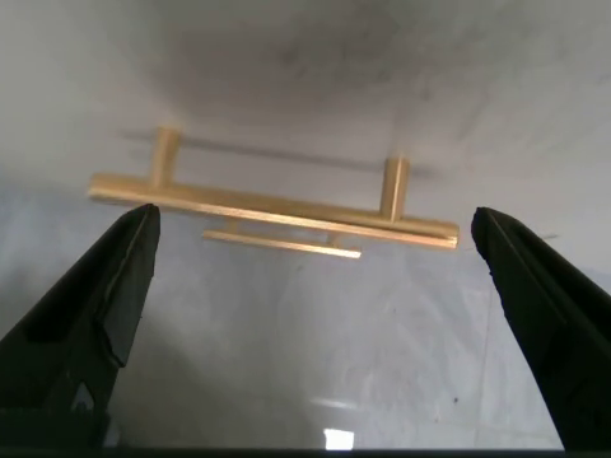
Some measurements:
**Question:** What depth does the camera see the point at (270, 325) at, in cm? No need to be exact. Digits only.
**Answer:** 56

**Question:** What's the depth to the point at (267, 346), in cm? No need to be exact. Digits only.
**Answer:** 56

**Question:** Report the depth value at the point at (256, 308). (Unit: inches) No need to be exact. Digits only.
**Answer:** 22

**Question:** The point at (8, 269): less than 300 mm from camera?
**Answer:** No

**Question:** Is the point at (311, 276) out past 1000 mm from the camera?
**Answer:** No

